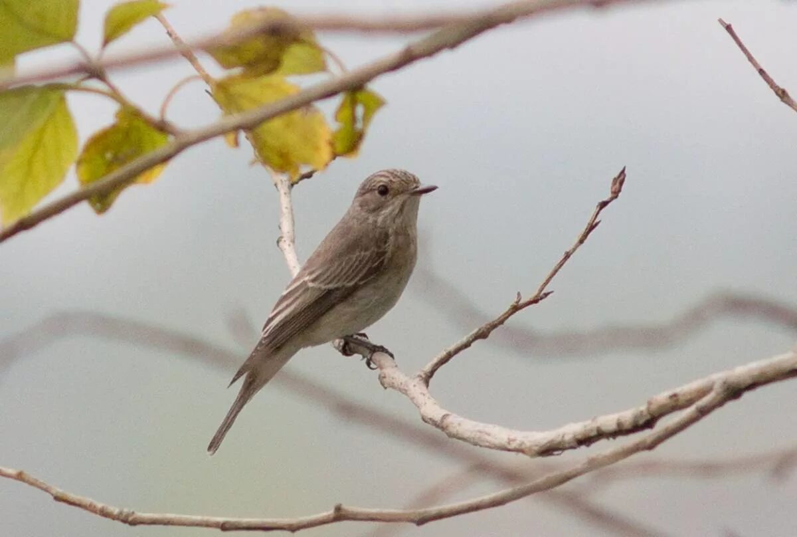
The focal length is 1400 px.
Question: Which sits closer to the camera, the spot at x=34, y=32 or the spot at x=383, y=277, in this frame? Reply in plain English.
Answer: Closer: the spot at x=34, y=32

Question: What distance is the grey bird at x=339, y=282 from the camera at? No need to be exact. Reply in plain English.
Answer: About 0.53 m from the camera.

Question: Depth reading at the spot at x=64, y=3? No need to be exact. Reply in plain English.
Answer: About 0.25 m.

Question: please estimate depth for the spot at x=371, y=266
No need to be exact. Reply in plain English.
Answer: That's 0.54 m.

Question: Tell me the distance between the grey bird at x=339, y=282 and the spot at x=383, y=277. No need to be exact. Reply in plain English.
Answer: Just about 0.02 m.

